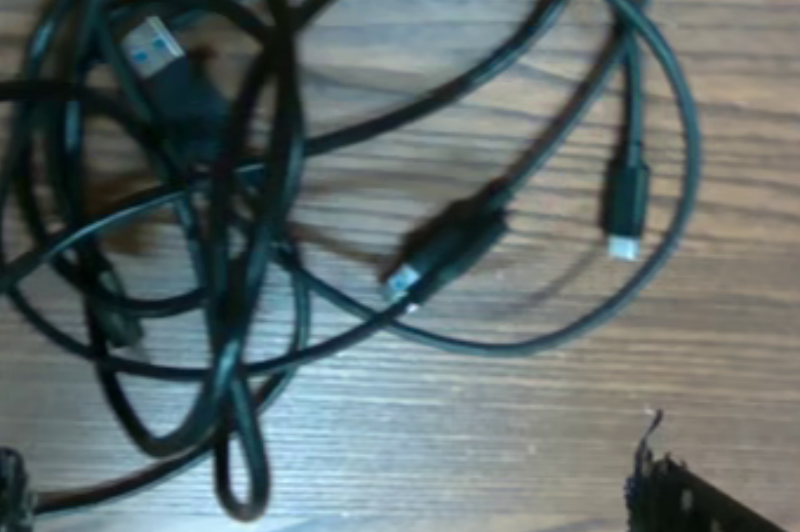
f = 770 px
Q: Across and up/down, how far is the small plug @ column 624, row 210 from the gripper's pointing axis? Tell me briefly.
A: Move the gripper 8.6 cm right and 2.5 cm down.
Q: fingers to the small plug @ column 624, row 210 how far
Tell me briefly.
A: Close to 16.4 cm.
